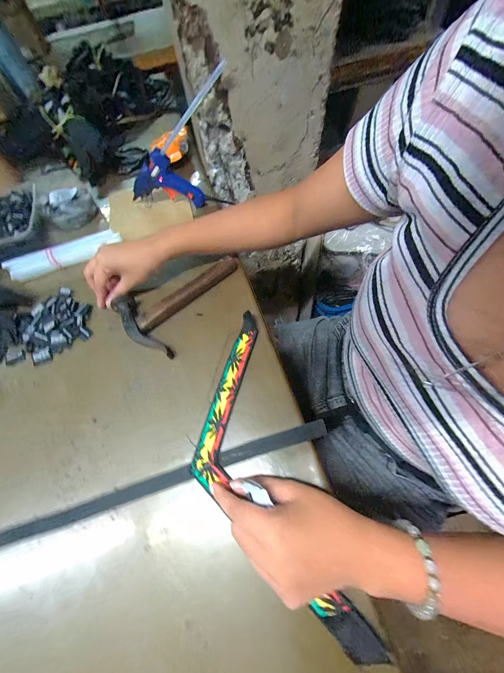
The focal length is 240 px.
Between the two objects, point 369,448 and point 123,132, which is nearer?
point 369,448

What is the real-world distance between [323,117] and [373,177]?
281 millimetres

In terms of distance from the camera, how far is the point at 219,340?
338mm

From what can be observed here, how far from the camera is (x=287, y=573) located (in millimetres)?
178

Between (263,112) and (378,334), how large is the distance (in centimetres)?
39.1

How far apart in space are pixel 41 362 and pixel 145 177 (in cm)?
35.2

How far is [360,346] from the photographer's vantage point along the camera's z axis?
23.9 centimetres

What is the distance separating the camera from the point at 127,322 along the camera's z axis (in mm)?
335

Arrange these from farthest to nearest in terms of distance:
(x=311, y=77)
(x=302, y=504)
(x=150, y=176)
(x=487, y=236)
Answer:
(x=150, y=176)
(x=311, y=77)
(x=302, y=504)
(x=487, y=236)

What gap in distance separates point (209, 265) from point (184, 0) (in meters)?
0.288

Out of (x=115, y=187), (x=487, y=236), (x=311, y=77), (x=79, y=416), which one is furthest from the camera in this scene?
(x=115, y=187)

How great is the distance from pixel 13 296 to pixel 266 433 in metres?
0.468

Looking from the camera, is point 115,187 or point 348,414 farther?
point 115,187

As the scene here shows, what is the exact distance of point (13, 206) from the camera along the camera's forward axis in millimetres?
497

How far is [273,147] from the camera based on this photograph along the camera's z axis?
42.1cm

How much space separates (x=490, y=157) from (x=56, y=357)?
1.588 feet

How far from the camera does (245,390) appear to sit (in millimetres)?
294

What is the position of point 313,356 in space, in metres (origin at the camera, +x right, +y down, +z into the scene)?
(0.112, 0.036, 0.443)

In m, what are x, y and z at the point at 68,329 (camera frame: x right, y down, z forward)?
(-0.272, -0.011, 0.359)

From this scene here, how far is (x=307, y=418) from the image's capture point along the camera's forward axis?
39.0cm

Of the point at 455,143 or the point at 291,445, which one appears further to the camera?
the point at 291,445

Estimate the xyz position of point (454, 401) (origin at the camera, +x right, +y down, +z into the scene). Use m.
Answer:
(0.142, 0.045, 0.170)

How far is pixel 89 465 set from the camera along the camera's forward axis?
275 millimetres
